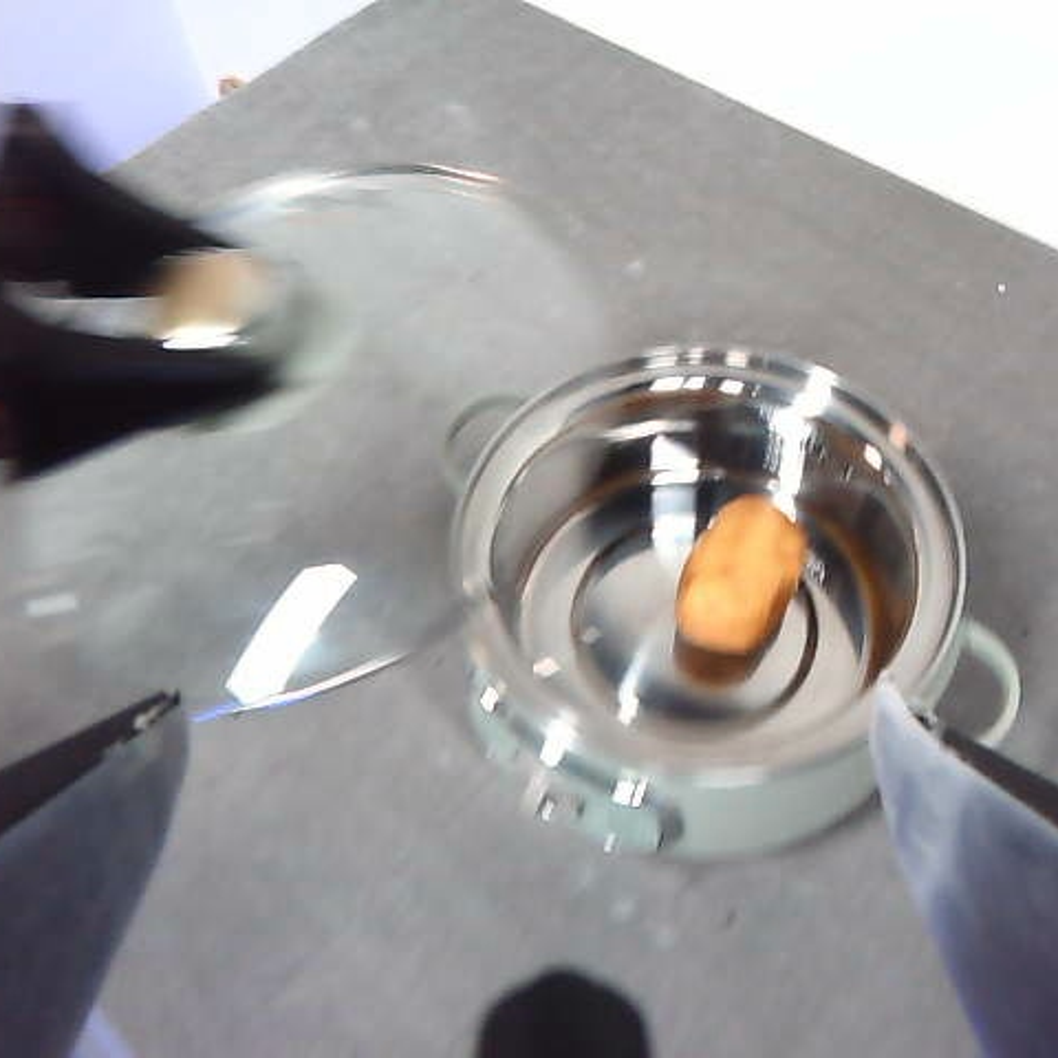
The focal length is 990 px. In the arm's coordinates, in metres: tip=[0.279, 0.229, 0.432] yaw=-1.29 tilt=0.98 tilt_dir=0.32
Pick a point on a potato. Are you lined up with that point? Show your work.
Potato: pixel (737, 578)
Where the gripper would land, going straight down: below the image
Error right in the image: about 0.079 m
Error up in the image: about 0.205 m
Image right, in the arm's axes = (cos(yaw), sin(yaw)) = (cos(-1.29), sin(-1.29)) = (0.277, -0.961)
Image up, in the arm's axes = (-sin(yaw), cos(yaw)) = (0.961, 0.277)
Move = error right * image right + error up * image up = 0.079 * (0.277, -0.961) + 0.205 * (0.961, 0.277) = (0.219, -0.019) m
New position = tip + move = (0.279, 0.229) + (0.219, -0.019) = (0.498, 0.210) m
Distance to move = sqrt(0.219^2 + (-0.019)^2) = 0.220 m
Lined up (within 0.02 m)? 0.220 >= 0.02, so no
